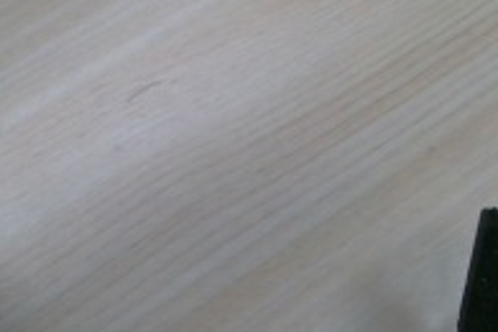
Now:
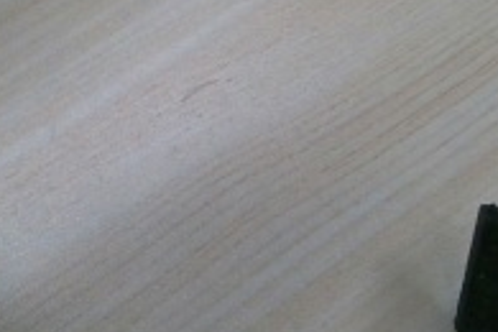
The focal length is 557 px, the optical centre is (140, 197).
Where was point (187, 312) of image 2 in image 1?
[119, 306]
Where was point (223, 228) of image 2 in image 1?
[158, 226]
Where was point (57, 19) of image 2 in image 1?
[10, 16]
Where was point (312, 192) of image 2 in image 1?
[246, 193]
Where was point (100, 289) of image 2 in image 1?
[37, 282]
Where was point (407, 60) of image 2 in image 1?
[347, 66]
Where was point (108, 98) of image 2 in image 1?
[55, 96]
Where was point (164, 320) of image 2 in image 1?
[96, 313]
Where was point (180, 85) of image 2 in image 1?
[125, 85]
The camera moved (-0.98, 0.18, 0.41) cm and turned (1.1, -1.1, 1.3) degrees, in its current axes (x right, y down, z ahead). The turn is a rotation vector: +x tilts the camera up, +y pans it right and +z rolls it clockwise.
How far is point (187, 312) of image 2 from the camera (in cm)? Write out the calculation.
Match in image 1: (119, 306)
Lens distortion: small
With the camera's turn undone = (119, 306) rotated by (-1.1, 1.1, -1.3) degrees = (132, 317)
Shift in x = 132 - 187 = -55 px
Pixels from centre = 132 - 140 = -8 px
Depth = (focal length * move right - pixels from centre * move ahead) / shift = (557 * (-0.98) - (-8) * 0.41) / (-55) = (-545.86 - (-3.28)) / (-55) = -542.58 / (-55) = 9.9 cm
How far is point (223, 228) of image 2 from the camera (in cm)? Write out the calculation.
Match in image 1: (158, 226)
Lens distortion: small
With the camera's turn undone = (158, 226) rotated by (-1.1, 1.1, -1.3) degrees = (170, 236)
Shift in x = 170 - 223 = -53 px
Pixels from centre = 170 - 140 = 30 px
Depth = (focal length * move right - pixels from centre * move ahead) / shift = (557 * (-0.98) - 30 * 0.41) / (-53) = (-545.86 - 12.3) / (-53) = -558.16 / (-53) = 10.5 cm
